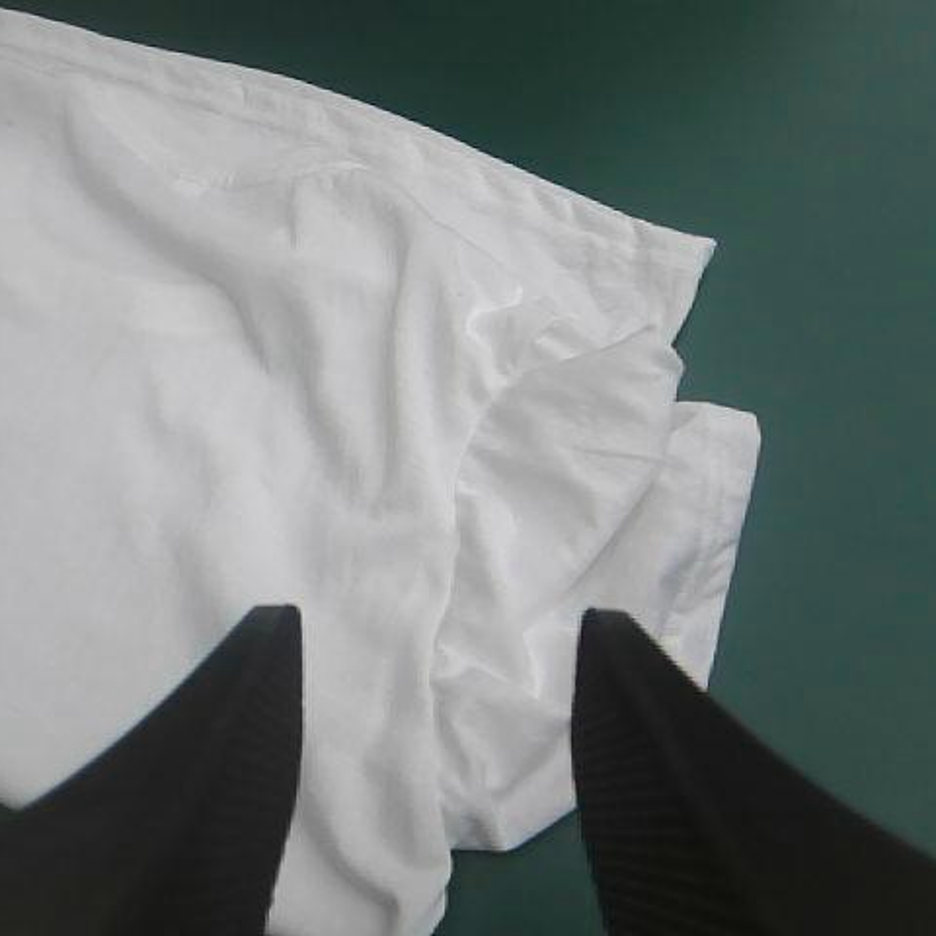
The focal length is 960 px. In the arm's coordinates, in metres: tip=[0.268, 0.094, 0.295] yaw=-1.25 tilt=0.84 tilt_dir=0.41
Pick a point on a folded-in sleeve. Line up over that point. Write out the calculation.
Folded-in sleeve: pixel (605, 468)
Going straight down, the gripper lands at: (484, 825)
Error right in the picture ≈ 0.044 m
Error up in the picture ≈ 0.113 m
Picture right, in the arm's axes = (cos(yaw), sin(yaw)) = (cos(-1.25), sin(-1.25)) = (0.315, -0.949)
Picture up, in the arm's axes = (-sin(yaw), cos(yaw)) = (0.949, 0.315)
Move = error right × picture right + error up × picture up = 0.044 × (0.315, -0.949) + 0.113 × (0.949, 0.315) = (0.121, -0.006) m
Target = tip + move = (0.268, 0.094) + (0.121, -0.006) = (0.389, 0.088) m
Distance to move = √(0.121² + (-0.006)²) = 0.121 m
Lined up before moving (within 0.02 m)? 0.121 ≥ 0.02, so no
